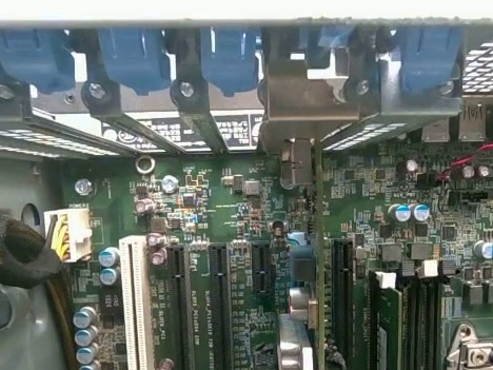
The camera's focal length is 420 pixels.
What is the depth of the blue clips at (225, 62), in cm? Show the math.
Physical size ≈ 1.2 cm
Edge pixels: (201, 62), (258, 62)
Apparent size = 258 - 201 = 57 px
Depth = focal length * physical size / apparent size = 420 * 1.2 / 57 = 8.8 cm
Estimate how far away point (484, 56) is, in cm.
12.4
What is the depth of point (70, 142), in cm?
14.6
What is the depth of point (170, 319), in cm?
21.7
